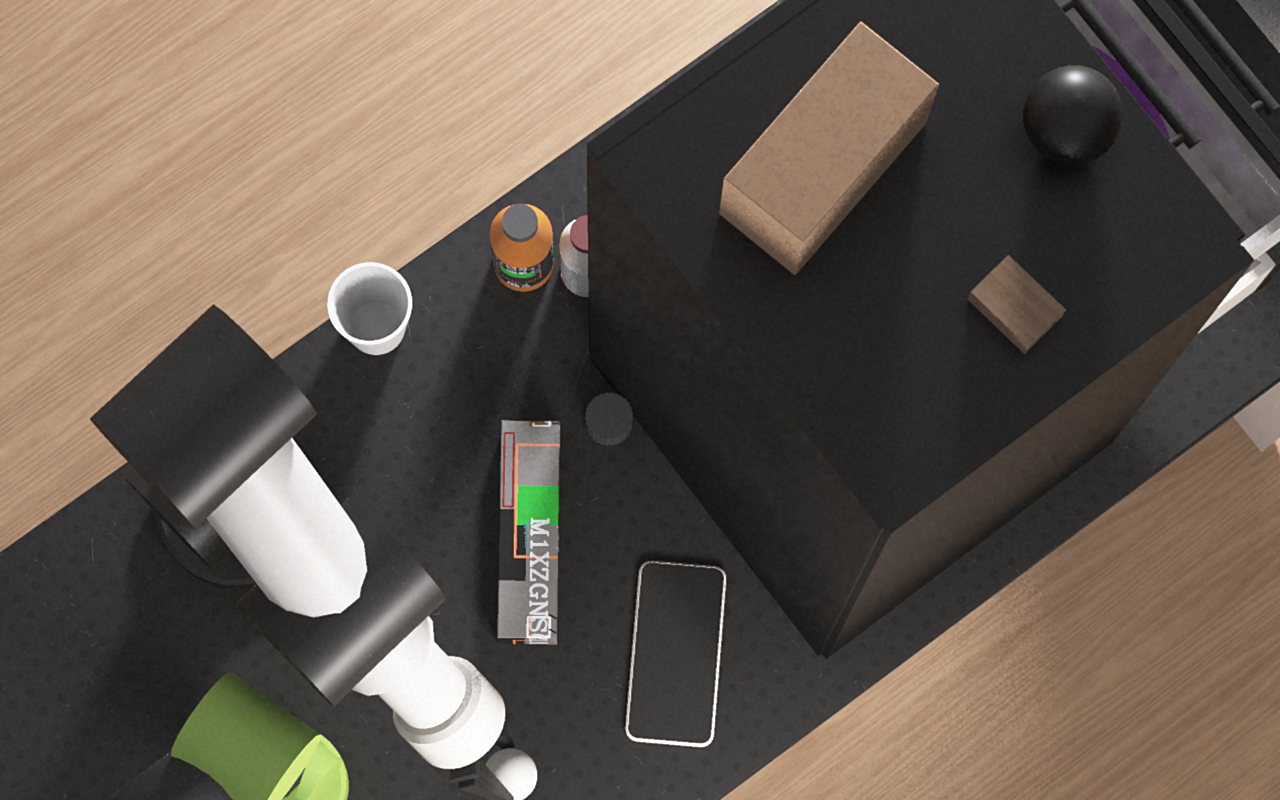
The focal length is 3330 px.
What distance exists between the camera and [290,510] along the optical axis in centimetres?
232.7

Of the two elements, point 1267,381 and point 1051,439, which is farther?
point 1267,381

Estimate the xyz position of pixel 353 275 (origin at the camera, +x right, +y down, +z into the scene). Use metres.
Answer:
(-0.243, -0.106, 2.823)

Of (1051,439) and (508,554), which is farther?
(508,554)

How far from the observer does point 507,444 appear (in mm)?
2833

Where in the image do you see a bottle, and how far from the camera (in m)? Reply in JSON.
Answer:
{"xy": [522, 247], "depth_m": 2.789}

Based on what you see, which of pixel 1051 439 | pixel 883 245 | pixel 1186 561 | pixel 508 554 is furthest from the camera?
pixel 1186 561

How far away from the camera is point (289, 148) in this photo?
3812 millimetres

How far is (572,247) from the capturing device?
279.5cm

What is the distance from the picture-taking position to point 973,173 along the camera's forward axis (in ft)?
7.42

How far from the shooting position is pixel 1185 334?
94.55 inches

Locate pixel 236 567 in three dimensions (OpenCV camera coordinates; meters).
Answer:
(-0.341, 0.141, 2.811)

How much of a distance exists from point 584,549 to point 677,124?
0.67 meters

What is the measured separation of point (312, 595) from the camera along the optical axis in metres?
2.39

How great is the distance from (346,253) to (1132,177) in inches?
65.52

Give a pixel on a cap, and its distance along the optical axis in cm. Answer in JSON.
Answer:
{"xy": [609, 419], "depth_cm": 284.7}

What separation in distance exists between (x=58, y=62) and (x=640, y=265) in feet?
5.37

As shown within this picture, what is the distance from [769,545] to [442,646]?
1.077 ft

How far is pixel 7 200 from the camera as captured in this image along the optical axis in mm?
3795
